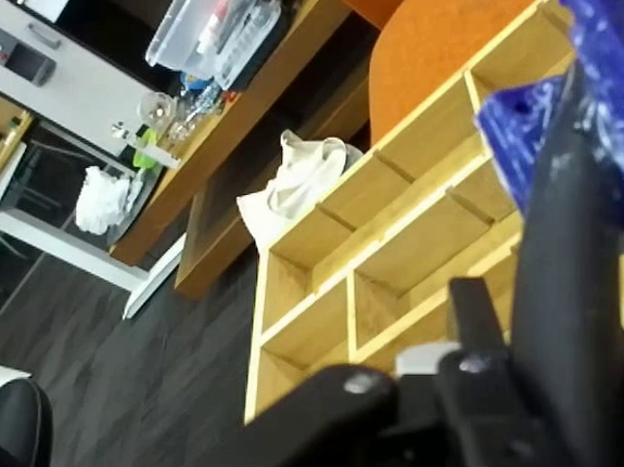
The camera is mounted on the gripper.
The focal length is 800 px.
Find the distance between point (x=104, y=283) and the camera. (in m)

about 3.509 metres

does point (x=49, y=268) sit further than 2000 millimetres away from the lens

yep

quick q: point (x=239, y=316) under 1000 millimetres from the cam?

nope

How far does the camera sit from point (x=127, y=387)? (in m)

about 2.647 metres

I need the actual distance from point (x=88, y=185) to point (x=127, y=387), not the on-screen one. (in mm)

about 764 millimetres

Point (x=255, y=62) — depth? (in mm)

about 1879 millimetres

